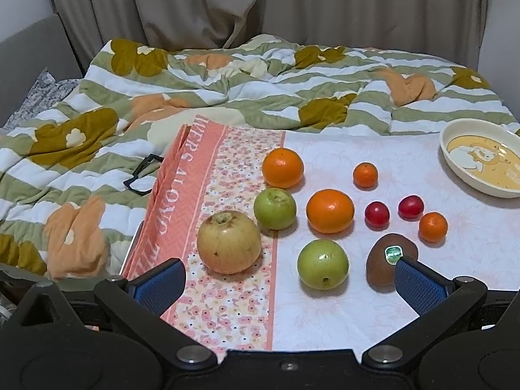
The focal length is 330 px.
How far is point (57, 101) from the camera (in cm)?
103.7
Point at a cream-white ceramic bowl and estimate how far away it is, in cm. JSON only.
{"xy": [457, 127], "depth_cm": 53.2}
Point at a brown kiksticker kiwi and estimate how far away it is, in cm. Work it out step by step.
Pixel: (382, 259)
Opposite edges: (367, 282), (407, 239)
Apparent span = √((407 - 367)² + (282 - 239)²) = 59 px
Physical span ≈ 6.4 cm
Distance from the camera = focal length · physical span / apparent span = 330 · 6.4 / 59 = 35.8 cm
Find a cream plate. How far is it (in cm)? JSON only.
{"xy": [488, 157], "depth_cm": 49.5}
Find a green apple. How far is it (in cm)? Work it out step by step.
Pixel: (322, 265)
Opposite edges: (297, 264), (348, 264)
Apparent span = 348 - 297 = 51 px
Physical span ≈ 5.3 cm
Distance from the camera = focal length · physical span / apparent span = 330 · 5.3 / 51 = 34.3 cm
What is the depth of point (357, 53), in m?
1.271
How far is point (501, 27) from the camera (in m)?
1.085
